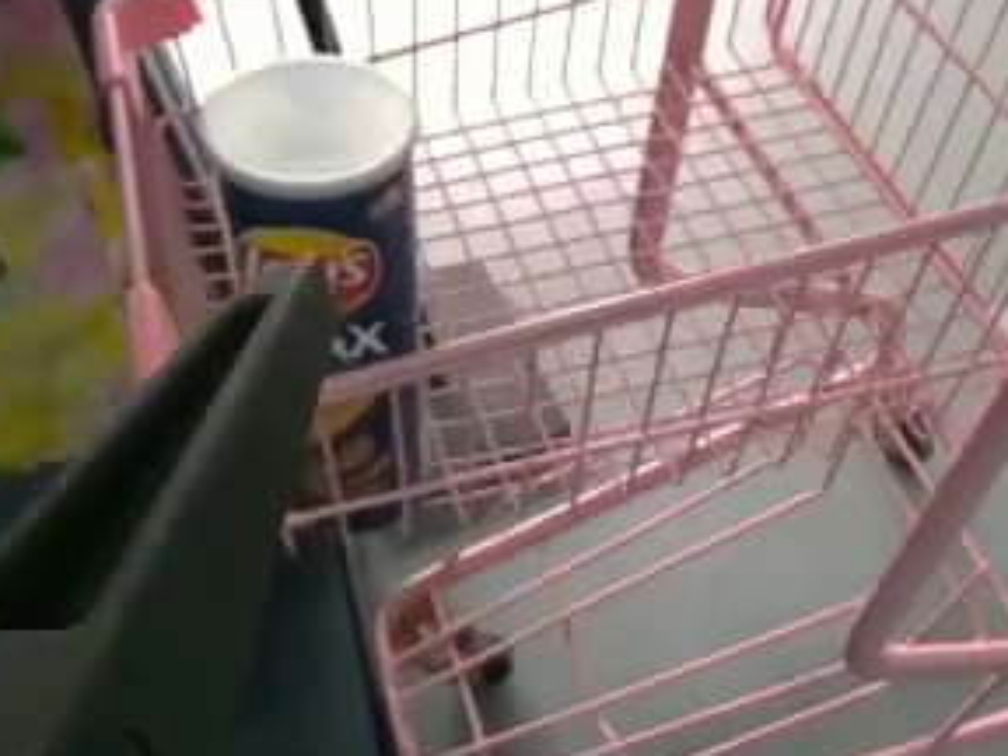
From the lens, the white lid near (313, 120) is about 37.1cm away.
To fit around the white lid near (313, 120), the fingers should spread 6.7cm.
